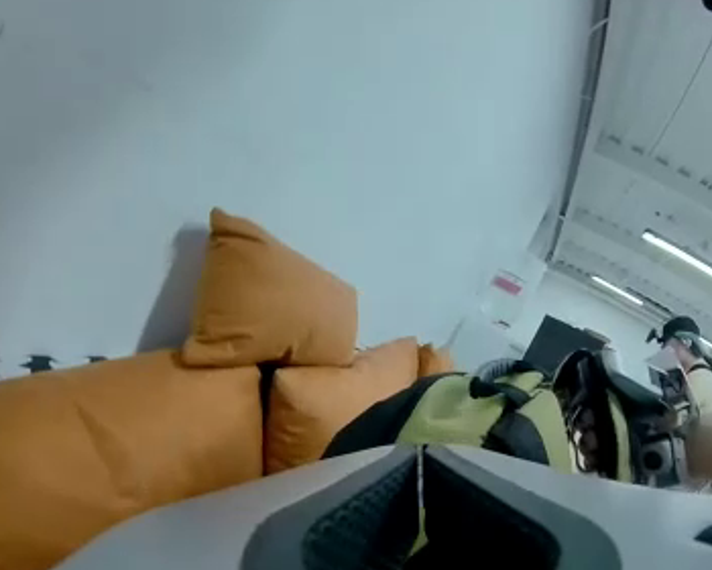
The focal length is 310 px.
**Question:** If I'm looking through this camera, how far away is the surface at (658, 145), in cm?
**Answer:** 166.9 cm or so.

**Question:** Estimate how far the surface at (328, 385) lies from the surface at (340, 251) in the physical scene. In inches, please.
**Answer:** Around 10.8 in.

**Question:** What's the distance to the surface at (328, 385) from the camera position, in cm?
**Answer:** Around 43.0 cm.

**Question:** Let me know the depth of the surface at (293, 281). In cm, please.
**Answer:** Depth: 38.2 cm.

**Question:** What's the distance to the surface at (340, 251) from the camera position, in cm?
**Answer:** Around 60.7 cm.

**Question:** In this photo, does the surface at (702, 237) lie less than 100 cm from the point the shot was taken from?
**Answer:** no

